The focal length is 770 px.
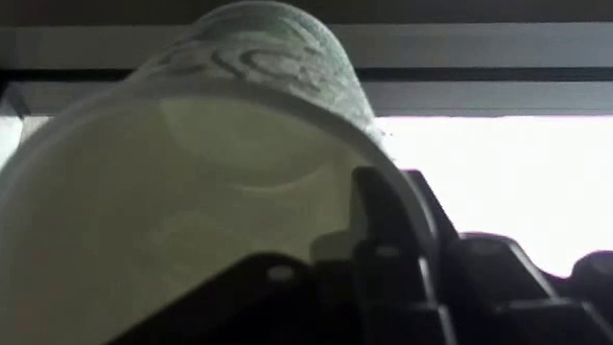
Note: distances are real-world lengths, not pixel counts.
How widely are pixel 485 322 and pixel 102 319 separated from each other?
0.354 ft

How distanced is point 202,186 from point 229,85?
0.083 m

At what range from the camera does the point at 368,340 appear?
9.9 cm

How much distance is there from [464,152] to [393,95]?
2.53 inches

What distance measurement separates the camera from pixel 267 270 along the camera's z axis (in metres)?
0.120

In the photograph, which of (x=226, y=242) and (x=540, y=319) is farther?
(x=226, y=242)

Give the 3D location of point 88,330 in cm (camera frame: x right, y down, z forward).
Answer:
(-5.3, 3.8, 18.5)

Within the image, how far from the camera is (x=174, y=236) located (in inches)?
8.23

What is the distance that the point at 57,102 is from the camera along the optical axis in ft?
1.711

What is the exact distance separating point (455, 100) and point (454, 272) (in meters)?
0.411

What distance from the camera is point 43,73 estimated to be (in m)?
0.510

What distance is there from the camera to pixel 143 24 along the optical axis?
1.542 ft

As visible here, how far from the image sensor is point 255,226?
0.719 feet

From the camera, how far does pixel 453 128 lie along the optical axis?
542mm

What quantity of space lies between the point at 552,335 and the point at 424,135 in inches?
17.51

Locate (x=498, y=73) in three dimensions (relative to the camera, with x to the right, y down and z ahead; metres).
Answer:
(0.125, -0.065, 0.508)

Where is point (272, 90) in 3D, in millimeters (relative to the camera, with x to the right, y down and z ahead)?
(-6, -15, 139)

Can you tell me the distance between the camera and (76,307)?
184 mm

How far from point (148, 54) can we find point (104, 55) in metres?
0.029
